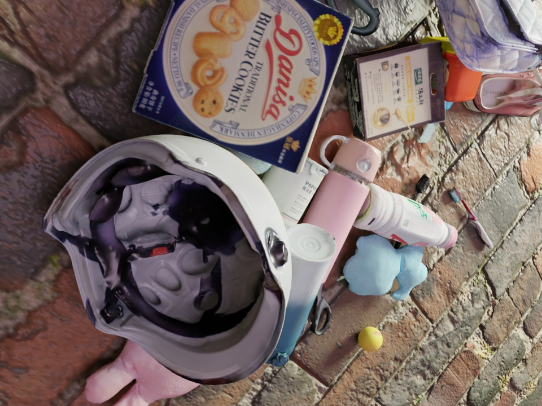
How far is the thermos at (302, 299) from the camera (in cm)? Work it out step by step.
Opposite edges: (303, 223), (282, 366)
Physical span across the line of sight ≈ 18.6 cm
Apparent span = √((303 - 282)² + (366 - 223)²) = 145 px
Focal length ≈ 520 px
Depth = focal length × physical span / apparent span = 520 × 18.6 / 145 = 66.7 cm
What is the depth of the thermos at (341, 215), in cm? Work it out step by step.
Opposite edges: (376, 148), (322, 281)
Physical span across the line of sight ≈ 19.7 cm
Apparent span = √((376 - 322)² + (281 - 148)²) = 144 px
Depth = focal length × physical span / apparent span = 520 × 19.7 / 144 = 71.1 cm
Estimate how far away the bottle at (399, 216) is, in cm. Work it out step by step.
Opposite edges: (363, 205), (455, 243)
Physical span across the line of sight ≈ 15.1 cm
Apparent span = √((455 - 363)² + (243 - 205)²) = 100 px
Depth = focal length × physical span / apparent span = 520 × 15.1 / 100 = 78.5 cm
